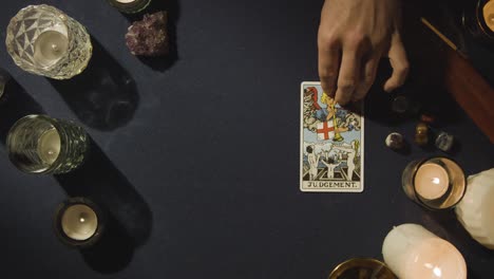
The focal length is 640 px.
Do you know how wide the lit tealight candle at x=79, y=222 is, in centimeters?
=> 5.0 cm
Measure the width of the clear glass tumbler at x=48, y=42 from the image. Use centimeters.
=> 8.9 cm
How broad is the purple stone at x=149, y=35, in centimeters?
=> 4.6 cm
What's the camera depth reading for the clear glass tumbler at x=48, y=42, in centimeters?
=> 66.4 cm
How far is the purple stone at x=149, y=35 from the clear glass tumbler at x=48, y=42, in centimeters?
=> 10.4 cm
